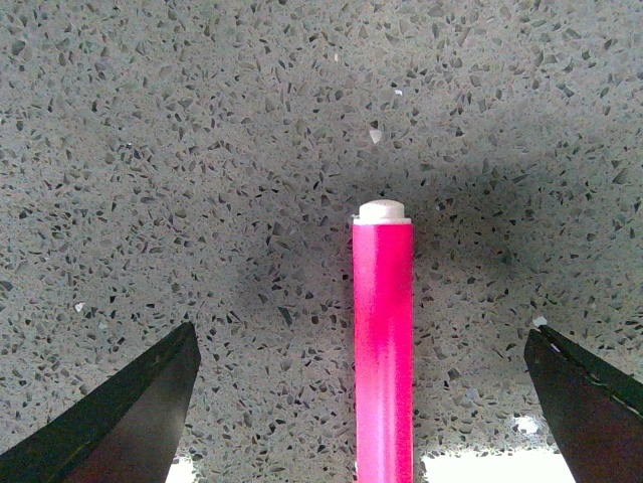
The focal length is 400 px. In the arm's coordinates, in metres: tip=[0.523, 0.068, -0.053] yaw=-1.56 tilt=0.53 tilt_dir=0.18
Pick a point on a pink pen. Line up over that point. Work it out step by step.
Pink pen: pixel (383, 233)
Going straight down, the gripper lands at: (353, 333)
Error right in the image: about 0.007 m
Error up in the image: about 0.026 m
Image right, in the arm's axes = (cos(yaw), sin(yaw)) = (cos(-1.56), sin(-1.56)) = (0.011, -1.000)
Image up, in the arm's axes = (-sin(yaw), cos(yaw)) = (1.000, 0.011)
Move = error right * image right + error up * image up = 0.007 * (0.011, -1.000) + 0.026 * (1.000, 0.011) = (0.026, -0.007) m
New position = tip + move = (0.523, 0.068) + (0.026, -0.007) = (0.549, 0.061) m
Distance to move = sqrt(0.026^2 + (-0.007)^2) = 0.027 m
Lined up already (within 0.02 m)? 0.027 >= 0.02, so no
